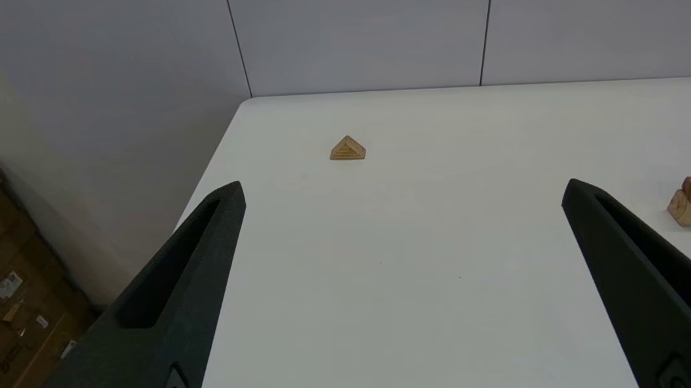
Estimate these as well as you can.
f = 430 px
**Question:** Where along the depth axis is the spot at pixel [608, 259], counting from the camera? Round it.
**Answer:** about 10 cm

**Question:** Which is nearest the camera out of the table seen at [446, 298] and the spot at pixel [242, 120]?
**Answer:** the table seen at [446, 298]

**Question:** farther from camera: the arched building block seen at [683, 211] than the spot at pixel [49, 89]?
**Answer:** no

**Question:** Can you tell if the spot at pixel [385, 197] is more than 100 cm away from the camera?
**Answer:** no

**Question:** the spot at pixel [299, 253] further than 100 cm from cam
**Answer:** no

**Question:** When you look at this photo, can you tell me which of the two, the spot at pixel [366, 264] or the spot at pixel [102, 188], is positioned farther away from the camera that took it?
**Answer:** the spot at pixel [102, 188]

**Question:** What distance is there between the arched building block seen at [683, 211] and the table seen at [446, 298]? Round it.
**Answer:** about 28 cm

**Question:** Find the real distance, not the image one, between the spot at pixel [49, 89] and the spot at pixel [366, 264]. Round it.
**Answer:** about 71 cm

